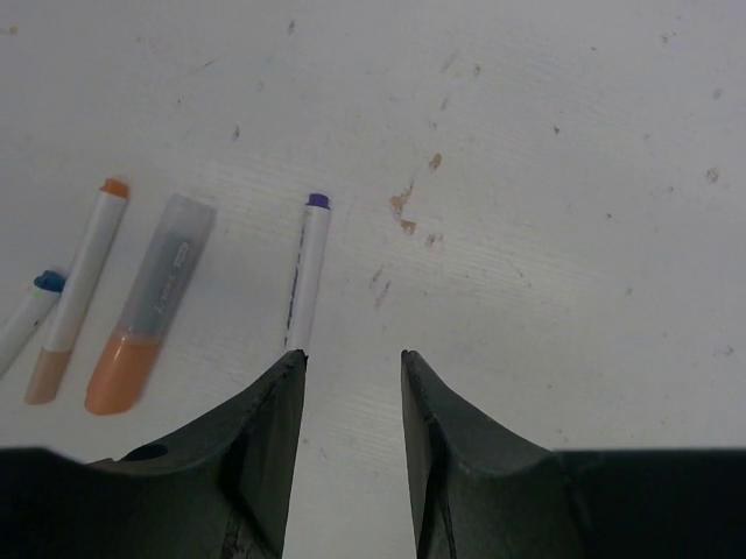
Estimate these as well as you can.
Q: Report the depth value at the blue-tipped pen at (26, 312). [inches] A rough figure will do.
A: 9 in
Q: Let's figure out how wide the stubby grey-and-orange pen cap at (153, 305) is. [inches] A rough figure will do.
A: 1 in
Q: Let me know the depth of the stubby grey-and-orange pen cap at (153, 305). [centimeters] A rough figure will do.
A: 22 cm
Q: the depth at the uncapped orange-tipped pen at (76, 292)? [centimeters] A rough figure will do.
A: 23 cm
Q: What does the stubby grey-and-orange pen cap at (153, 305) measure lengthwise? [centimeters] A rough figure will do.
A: 12 cm
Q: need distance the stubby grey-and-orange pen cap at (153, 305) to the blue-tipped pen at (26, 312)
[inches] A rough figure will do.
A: 3 in
